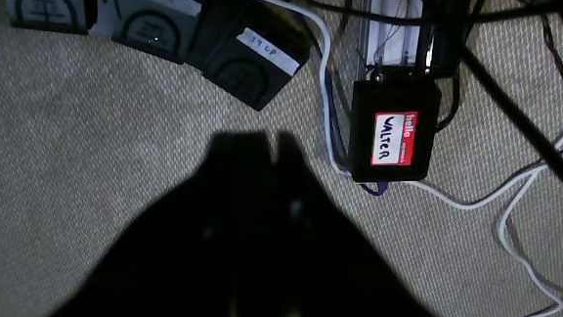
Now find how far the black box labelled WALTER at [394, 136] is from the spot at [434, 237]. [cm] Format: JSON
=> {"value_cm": 28.1}
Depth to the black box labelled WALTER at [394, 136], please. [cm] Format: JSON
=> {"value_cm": 68.7}
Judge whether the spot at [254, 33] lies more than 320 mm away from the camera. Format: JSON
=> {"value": true}
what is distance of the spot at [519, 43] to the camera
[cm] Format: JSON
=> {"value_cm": 73.9}
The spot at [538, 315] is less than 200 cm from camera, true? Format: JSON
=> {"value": true}
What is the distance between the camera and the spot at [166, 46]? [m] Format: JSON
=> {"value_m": 0.660}
